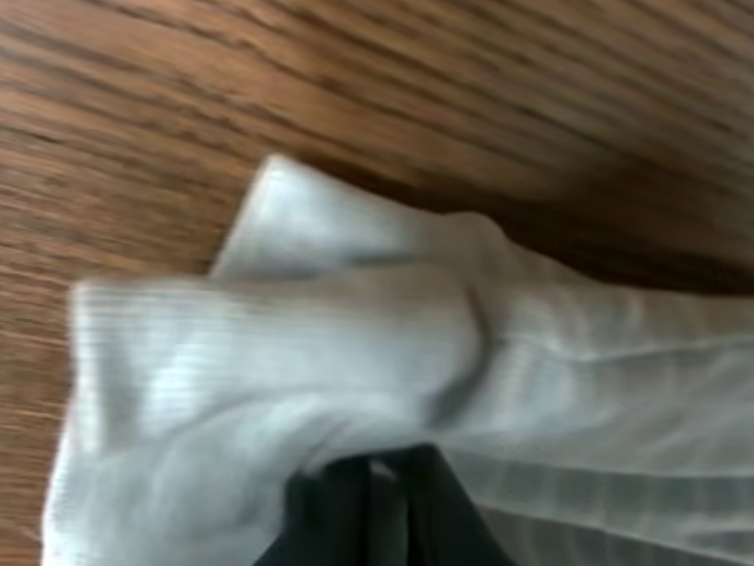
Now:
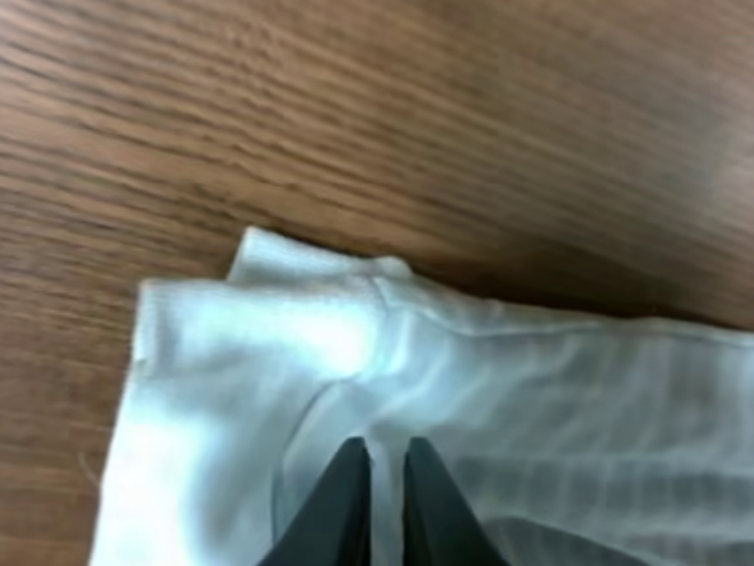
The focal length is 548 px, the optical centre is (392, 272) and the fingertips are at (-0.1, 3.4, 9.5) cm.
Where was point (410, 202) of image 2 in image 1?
[499, 113]
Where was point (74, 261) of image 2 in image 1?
[1, 189]
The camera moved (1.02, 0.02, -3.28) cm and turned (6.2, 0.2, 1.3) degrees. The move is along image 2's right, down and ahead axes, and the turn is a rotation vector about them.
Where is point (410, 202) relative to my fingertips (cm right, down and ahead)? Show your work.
In image 1: (499, 113)
Lens distortion: small
Corrected for the turn = (499, 113) rotated by (-6.2, -0.2, -1.3) degrees = (491, 173)
Parallax in x = 491 - 410 = 81 px
Pixels from centre = 491 - 392 = 99 px
Depth = (focal length × move right - pixels from centre × move ahead) / parallax = (548 × 1.02 - 99 × (-3.28)) / 81 = (558.96 - (-324.72)) / 81 = 883.68 / 81 = 10.9 cm
Right of the camera = (x - centre x) × depth / focal length = (410 - 392) × 10.9 / 548 = 0.4 cm
Down from the camera = (y - centre y) × depth / focal length = (202 - 272) × 10.9 / 548 = -1.4 cm
From the fingertips = (right, down, depth) - fingertips = (0.4, -1.4, 10.9) - (-0.1, 3.4, 9.5) = (0.5, -4.8, 1.4) cm
Would the fingertips close on that exact spot? no
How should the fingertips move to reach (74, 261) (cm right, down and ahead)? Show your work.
In image 1: (1, 189)
Lens distortion: small
Corrected for the turn = (1, 189) rotated by (-6.2, -0.2, -1.3) degrees = (1, 258)
Parallax in x = 1 - 74 = -73 px
Pixels from centre = 1 - 392 = -391 px
Depth = (focal length × move right - pixels from centre × move ahead) / parallax = (548 × 1.02 - (-391) × (-3.28)) / (-73) = (558.96 - 1282.48) / (-73) = -723.52 / (-73) = 9.9 cm
Right of the camera = (x - centre x) × depth / focal length = (74 - 392) × 9.9 / 548 = -5.7 cm
Down from the camera = (y - centre y) × depth / focal length = (261 - 272) × 9.9 / 548 = -0.2 cm
From the fingertips = (right, down, depth) - fingertips = (-5.7, -0.2, 9.9) - (-0.1, 3.4, 9.5) = (-5.6, -3.6, 0.4) cm
Would the fingertips close on that exact spot? no
